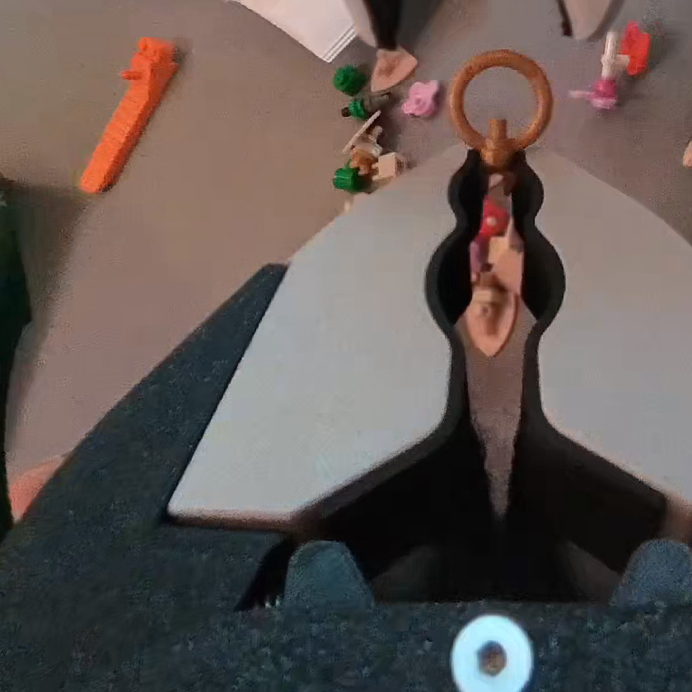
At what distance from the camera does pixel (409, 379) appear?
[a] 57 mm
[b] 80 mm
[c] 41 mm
b
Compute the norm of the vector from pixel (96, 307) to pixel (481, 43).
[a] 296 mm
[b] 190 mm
b
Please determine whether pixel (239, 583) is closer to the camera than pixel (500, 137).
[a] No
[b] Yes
b
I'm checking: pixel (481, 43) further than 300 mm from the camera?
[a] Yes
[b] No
b
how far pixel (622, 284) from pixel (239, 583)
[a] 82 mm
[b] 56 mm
b
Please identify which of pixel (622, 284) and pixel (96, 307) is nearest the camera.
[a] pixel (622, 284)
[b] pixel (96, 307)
a
